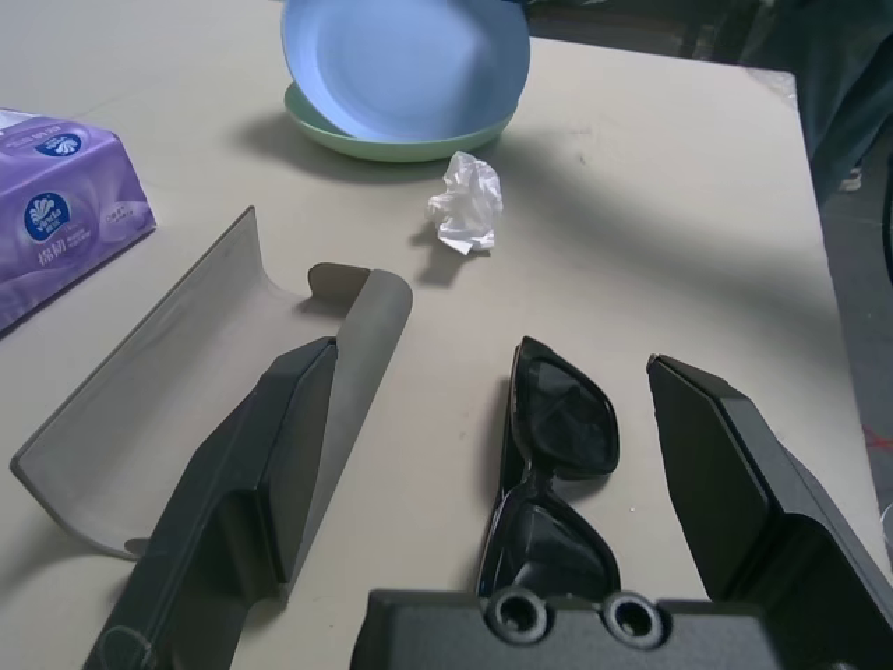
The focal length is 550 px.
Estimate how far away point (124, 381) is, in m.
0.210
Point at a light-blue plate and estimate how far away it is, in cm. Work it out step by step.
Location: (395, 70)
Endpoints: (290, 71), (528, 71)
Size in the image = 528 - 290 = 238 px
Real size ≈ 18.8 cm
Distance from the camera = focal length × real size / size in the image = 550 × 18.8 / 238 = 43.4 cm
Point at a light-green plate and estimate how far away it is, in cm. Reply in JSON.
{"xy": [317, 129], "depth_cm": 41.6}
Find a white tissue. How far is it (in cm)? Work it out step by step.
Location: (466, 212)
Endpoints: (449, 245), (491, 167)
Size in the image = √((491 - 449)² + (245 - 167)²) = 89 px
Real size ≈ 5.8 cm
Distance from the camera = focal length × real size / size in the image = 550 × 5.8 / 89 = 35.8 cm
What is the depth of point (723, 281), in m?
0.341
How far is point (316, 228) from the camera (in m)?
0.366
